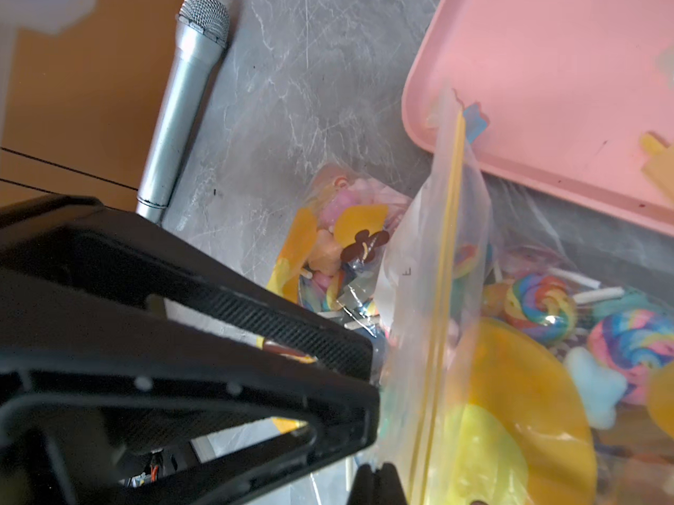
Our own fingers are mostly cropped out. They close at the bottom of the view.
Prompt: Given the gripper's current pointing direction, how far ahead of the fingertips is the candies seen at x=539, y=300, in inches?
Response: Approx. 2.1 in.

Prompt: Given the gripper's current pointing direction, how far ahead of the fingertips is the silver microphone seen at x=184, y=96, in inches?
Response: Approx. 13.9 in.

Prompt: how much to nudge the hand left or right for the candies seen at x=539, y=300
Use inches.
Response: 2.3 in right.

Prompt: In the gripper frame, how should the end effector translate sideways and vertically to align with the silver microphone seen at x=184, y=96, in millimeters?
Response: 206 mm left, 82 mm up.

